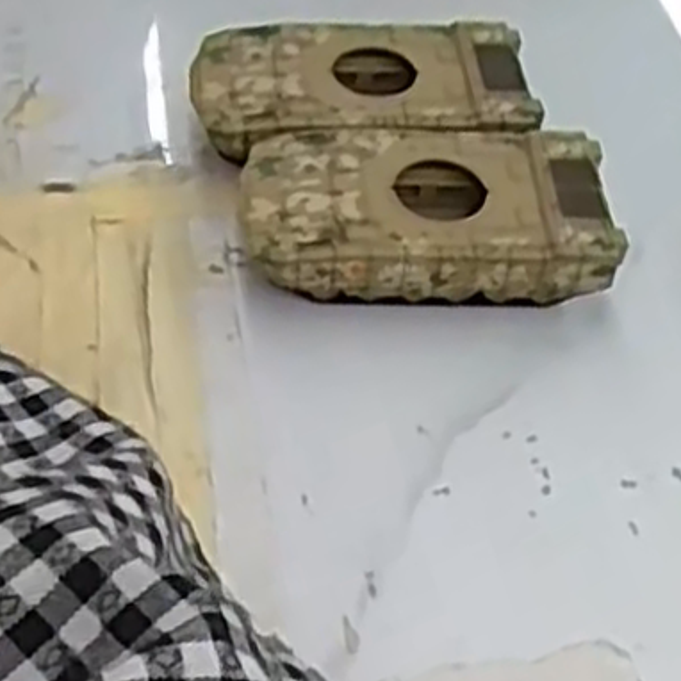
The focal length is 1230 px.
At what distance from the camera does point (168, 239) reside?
335mm

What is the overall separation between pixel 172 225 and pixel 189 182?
0.019 meters

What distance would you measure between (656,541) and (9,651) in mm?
164

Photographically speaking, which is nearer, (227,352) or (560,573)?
(560,573)

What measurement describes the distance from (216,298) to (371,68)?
0.092m

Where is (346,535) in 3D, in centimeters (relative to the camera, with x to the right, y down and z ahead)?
(0.2, 4.4, 27.9)

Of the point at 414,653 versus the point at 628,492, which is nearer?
the point at 414,653

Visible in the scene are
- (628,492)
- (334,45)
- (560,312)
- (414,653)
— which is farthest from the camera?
(334,45)

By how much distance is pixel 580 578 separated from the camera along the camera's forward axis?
0.276 metres

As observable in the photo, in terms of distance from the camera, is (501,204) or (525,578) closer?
(525,578)

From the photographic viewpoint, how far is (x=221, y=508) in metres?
0.284

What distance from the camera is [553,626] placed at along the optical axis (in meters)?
0.268

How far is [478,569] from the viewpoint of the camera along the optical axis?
0.276m

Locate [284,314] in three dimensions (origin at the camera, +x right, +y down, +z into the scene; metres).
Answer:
(-0.015, -0.007, 0.323)

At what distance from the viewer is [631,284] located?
33.4cm

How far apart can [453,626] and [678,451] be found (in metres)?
0.076

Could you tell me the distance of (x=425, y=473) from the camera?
0.291 meters

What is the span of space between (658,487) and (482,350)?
5.7 cm

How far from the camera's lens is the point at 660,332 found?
1.071ft

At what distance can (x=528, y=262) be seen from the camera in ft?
1.016

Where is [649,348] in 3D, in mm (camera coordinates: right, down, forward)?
(82, 2, 323)

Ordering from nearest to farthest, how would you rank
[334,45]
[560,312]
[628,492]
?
[628,492]
[560,312]
[334,45]

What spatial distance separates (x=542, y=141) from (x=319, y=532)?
0.129 meters
